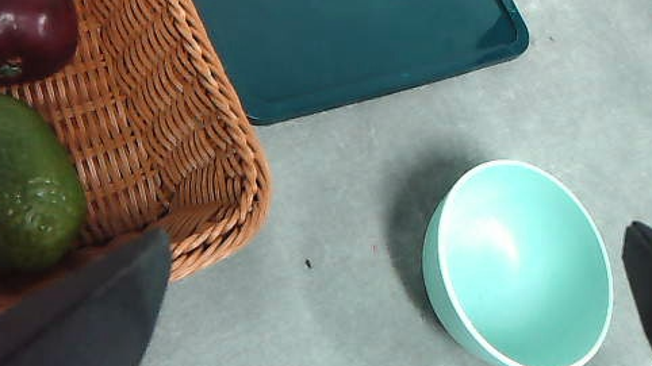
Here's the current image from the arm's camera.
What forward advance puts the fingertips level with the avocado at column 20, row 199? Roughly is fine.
That'd be 11 centimeters.

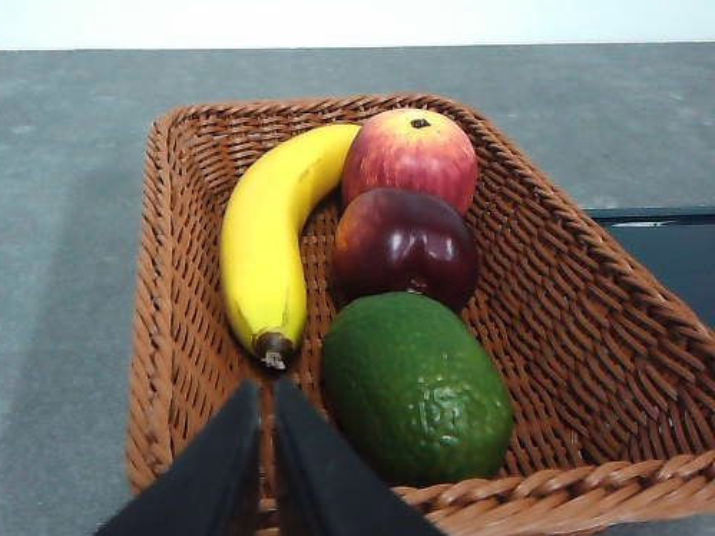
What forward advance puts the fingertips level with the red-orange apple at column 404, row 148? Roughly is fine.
That'd be 21 centimeters.

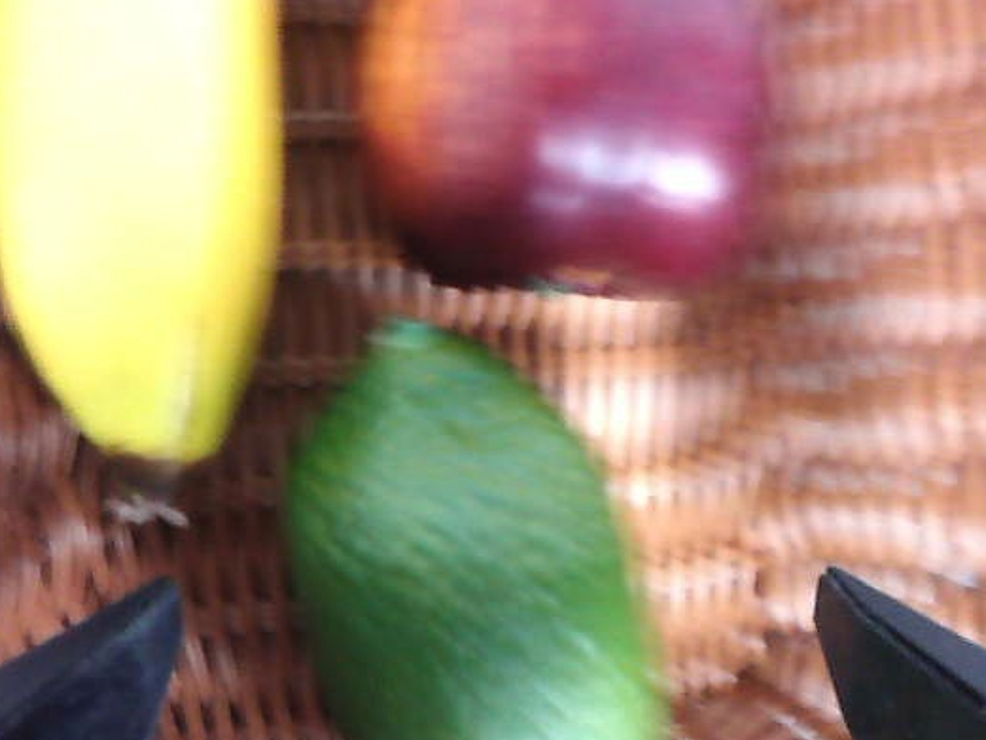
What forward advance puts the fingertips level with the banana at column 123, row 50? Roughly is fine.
That'd be 2 centimeters.

